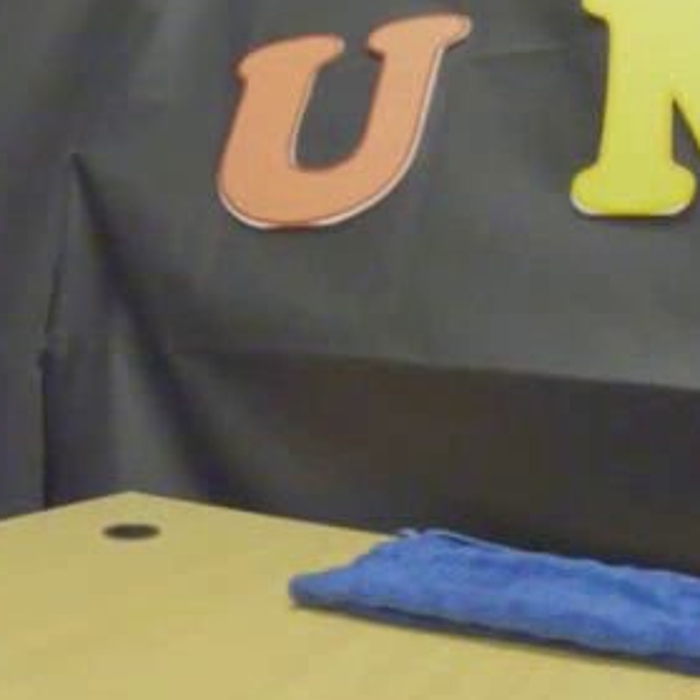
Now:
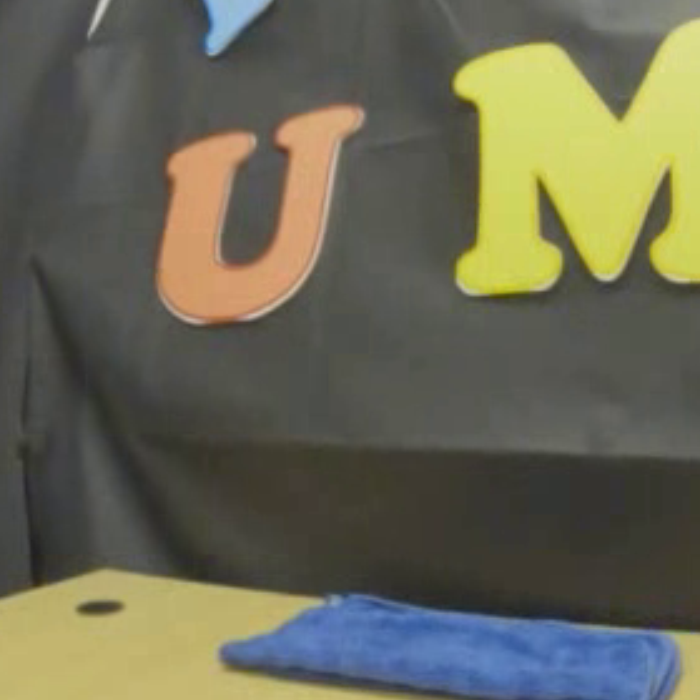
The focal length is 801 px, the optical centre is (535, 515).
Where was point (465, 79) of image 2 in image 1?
out of view
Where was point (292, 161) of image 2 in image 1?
[385, 67]
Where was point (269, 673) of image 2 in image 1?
[353, 614]
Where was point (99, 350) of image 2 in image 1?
[143, 252]
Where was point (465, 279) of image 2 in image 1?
[583, 197]
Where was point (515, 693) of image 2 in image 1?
[653, 647]
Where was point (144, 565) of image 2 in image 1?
[171, 488]
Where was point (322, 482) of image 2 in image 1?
[397, 407]
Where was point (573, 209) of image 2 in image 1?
out of view
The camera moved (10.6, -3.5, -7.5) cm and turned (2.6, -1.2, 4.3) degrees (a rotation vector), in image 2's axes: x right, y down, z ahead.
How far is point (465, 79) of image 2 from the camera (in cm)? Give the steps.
Match in image 1: out of view, so can't triangulate
Depth by eye ≈ 76.8 cm
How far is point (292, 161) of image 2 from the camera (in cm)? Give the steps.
Match in image 1: (385, 67)
Lens distortion: too large to triangulate
Depth by eye ≈ 88.5 cm
